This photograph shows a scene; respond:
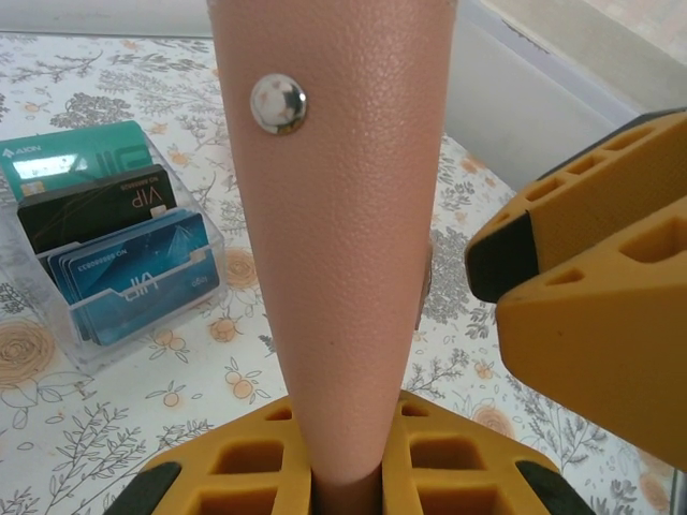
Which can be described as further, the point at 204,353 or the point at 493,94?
the point at 493,94

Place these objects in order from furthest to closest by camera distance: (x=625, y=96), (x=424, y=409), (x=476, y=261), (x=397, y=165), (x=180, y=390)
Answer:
(x=625, y=96) → (x=180, y=390) → (x=476, y=261) → (x=424, y=409) → (x=397, y=165)

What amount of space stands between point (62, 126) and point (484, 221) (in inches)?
18.18

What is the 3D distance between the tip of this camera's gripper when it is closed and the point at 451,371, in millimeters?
278

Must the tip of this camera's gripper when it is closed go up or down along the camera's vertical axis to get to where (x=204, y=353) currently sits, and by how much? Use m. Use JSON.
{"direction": "down", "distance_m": 0.028}

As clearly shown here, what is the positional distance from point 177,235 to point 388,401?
24.0 centimetres

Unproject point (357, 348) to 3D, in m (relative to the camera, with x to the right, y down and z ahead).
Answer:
(0.002, 0.012, 0.055)

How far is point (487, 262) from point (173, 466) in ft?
0.28

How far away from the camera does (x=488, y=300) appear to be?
114mm

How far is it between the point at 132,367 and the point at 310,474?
0.23 m

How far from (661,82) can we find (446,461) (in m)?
0.69

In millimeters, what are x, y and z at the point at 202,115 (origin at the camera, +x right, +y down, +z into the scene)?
(-144, -150, 442)

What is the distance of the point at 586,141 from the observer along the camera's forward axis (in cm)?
62.9

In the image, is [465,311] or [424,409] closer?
[424,409]

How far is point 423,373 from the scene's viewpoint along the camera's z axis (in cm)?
33.7

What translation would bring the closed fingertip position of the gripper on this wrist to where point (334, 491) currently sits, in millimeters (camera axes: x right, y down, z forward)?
(-3, 1, -30)

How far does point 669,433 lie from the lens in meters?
0.06

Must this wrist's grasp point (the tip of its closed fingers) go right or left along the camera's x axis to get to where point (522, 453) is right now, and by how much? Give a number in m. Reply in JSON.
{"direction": "right", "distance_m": 0.026}

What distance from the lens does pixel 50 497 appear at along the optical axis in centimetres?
19.8

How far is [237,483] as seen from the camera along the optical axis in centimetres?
5.9

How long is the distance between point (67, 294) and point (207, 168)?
0.20 m

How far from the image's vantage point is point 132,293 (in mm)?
248

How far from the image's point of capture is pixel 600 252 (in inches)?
2.82

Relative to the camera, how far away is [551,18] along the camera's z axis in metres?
0.61

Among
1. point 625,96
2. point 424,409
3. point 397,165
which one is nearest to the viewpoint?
point 397,165

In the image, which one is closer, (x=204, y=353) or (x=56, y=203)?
(x=56, y=203)

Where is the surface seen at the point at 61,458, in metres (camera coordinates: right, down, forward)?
(-0.139, 0.100, 0.209)
